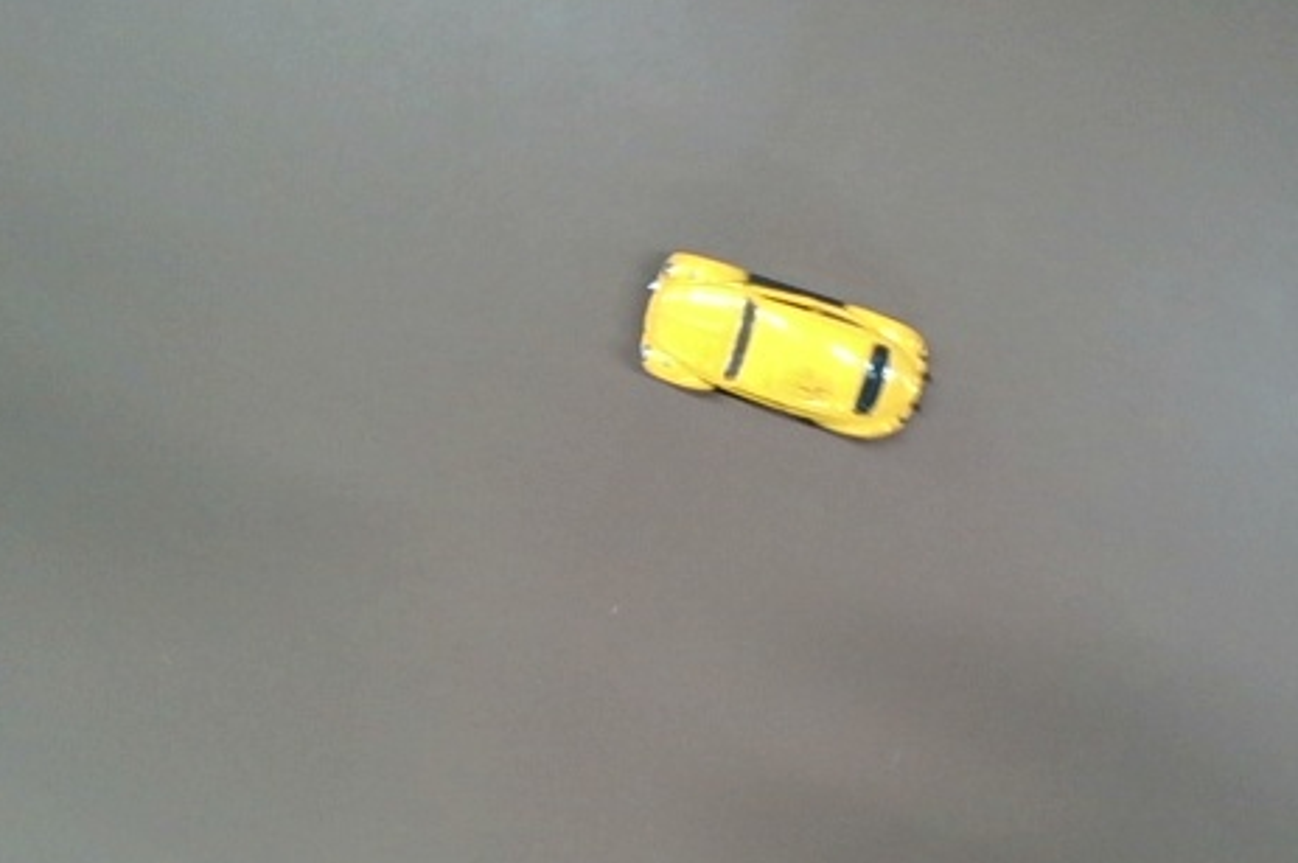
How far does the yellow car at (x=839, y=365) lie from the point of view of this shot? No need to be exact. About 38 cm from the camera.
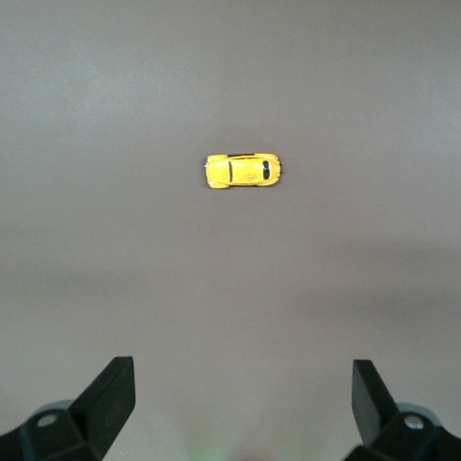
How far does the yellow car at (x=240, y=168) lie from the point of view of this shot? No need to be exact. About 52 cm from the camera.
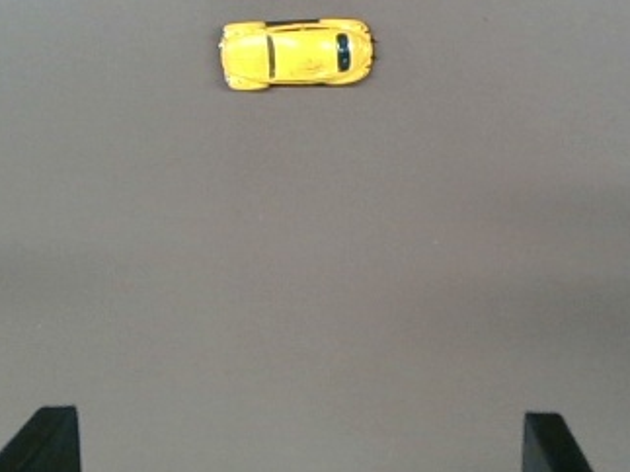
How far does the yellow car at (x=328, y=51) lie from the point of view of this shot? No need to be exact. About 52 cm from the camera.
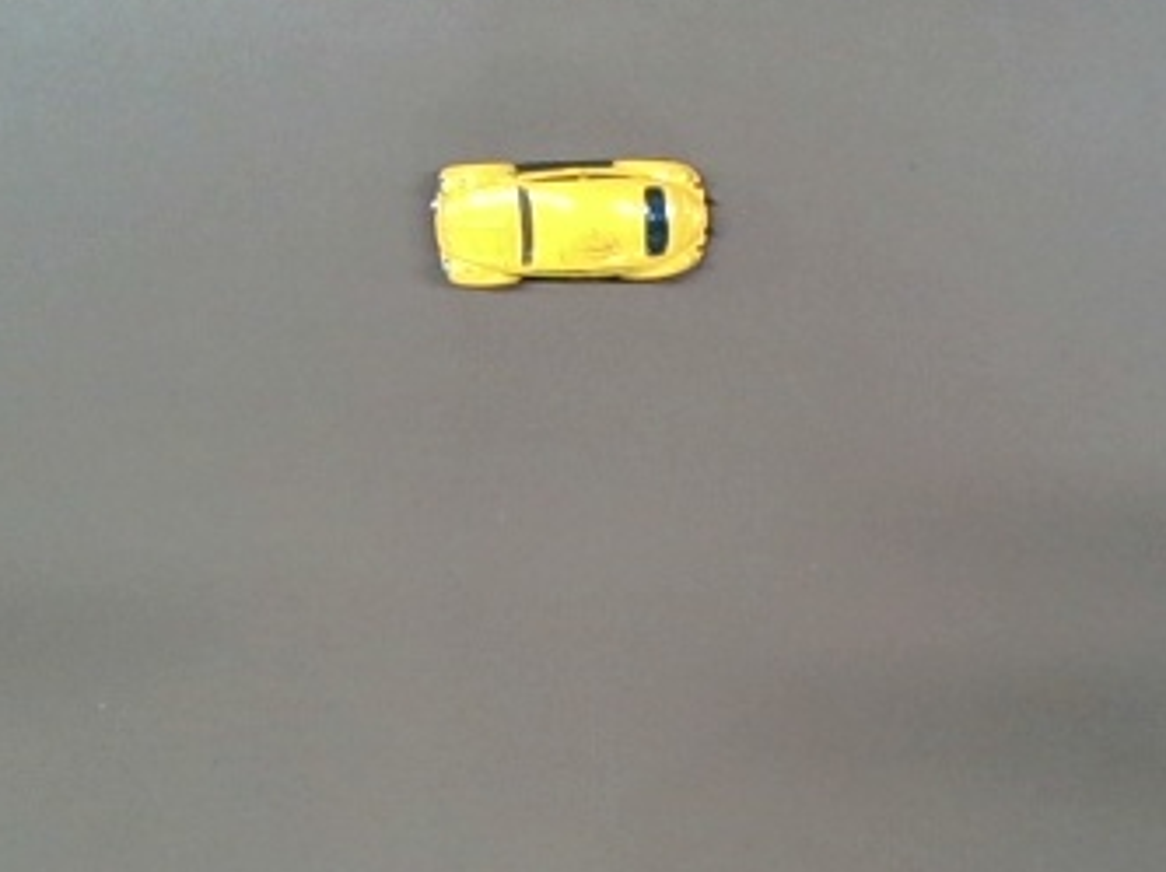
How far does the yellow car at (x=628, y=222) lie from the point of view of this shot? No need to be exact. About 51 cm from the camera.
